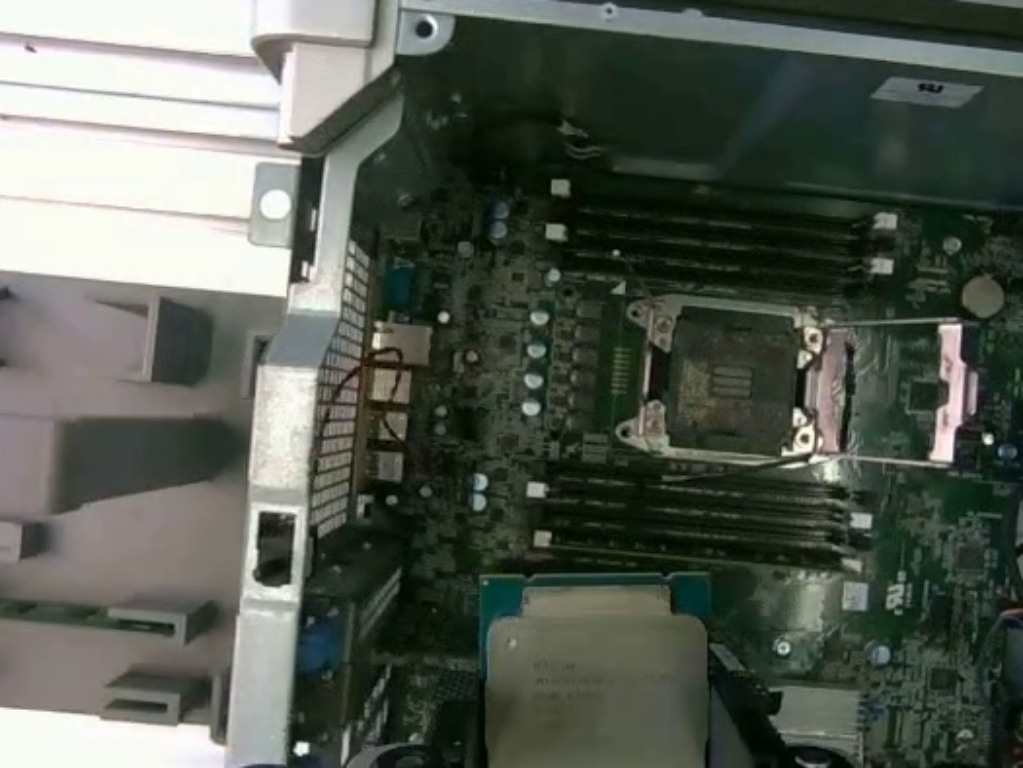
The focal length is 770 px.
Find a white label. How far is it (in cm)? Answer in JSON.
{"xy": [895, 90], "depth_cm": 25.5}
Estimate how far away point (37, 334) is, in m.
0.363
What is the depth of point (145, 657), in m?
0.364
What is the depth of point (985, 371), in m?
0.367
